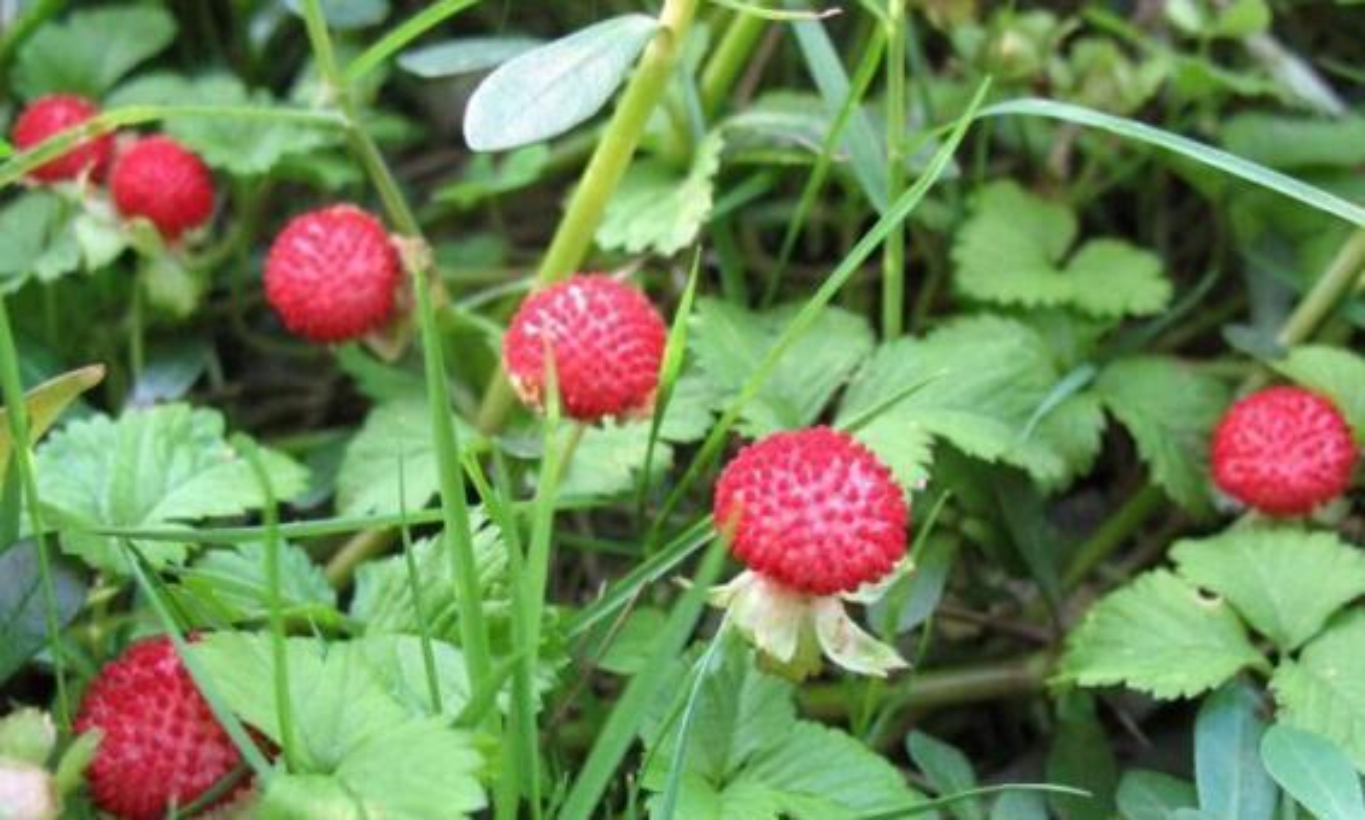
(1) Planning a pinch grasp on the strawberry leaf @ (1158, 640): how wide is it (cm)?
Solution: Approx. 1.5cm.
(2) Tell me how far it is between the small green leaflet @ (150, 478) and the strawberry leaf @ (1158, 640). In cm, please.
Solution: Approx. 8.5cm.
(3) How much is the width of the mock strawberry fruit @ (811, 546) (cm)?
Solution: Approx. 1.3cm.
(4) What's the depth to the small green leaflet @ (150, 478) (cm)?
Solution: Approx. 23.2cm.
